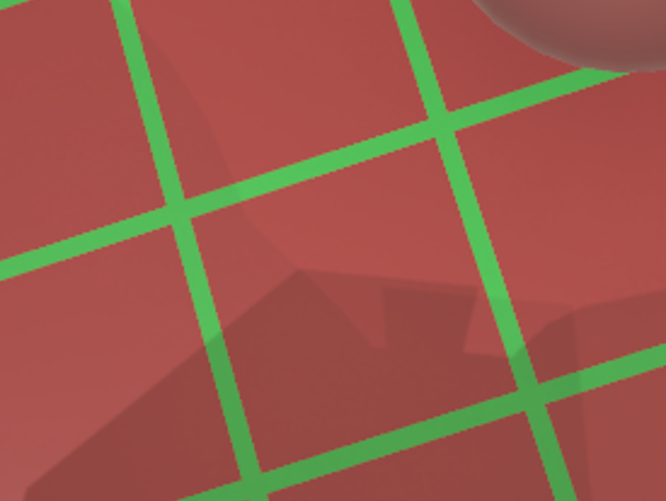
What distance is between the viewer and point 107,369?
153mm

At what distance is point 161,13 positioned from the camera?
0.515 feet

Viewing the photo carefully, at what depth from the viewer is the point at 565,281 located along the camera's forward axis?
5.75 inches

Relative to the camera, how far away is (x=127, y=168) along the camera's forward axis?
0.509 feet

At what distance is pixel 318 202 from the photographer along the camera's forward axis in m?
0.151

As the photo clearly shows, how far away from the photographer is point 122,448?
152 mm

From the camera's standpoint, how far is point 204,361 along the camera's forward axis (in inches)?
5.95

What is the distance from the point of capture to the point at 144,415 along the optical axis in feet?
0.497
